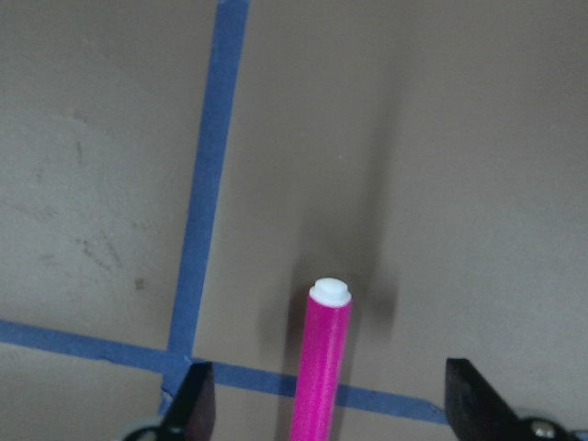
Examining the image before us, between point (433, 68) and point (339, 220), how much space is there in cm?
6.2

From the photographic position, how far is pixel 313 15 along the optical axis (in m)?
0.140

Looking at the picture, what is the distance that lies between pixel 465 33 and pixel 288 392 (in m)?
0.150

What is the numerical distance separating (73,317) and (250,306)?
70mm

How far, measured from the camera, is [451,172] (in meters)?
0.152

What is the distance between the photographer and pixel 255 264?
0.529ft

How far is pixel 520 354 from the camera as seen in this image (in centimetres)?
17.0

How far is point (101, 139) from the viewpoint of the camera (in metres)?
0.150

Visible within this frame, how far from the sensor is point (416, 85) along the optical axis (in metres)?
0.145

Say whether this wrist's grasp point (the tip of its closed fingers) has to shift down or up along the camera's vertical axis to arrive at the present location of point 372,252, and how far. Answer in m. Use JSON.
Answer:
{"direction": "up", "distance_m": 0.047}

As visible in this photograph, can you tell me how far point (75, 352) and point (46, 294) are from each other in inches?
1.04

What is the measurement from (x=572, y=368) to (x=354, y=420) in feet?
0.299

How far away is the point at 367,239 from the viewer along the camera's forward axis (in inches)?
6.24

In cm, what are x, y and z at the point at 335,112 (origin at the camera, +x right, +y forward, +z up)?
(1.3, 14.8, 3.7)

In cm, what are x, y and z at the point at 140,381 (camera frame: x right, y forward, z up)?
(-6.5, 17.4, -6.7)

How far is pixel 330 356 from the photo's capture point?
0.157m

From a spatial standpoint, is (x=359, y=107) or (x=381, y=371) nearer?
(x=359, y=107)

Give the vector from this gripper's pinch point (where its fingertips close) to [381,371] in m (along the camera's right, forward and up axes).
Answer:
(0.023, 0.012, -0.002)

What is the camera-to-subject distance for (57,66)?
0.473ft

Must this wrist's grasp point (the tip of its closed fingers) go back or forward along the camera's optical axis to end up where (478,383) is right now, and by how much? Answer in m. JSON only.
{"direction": "back", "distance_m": 0.031}

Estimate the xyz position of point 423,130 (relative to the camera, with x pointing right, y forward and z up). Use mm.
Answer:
(43, 149, 31)

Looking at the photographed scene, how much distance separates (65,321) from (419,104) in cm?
15.7

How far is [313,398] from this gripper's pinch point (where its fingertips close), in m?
0.010

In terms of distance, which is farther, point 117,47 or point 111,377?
point 111,377
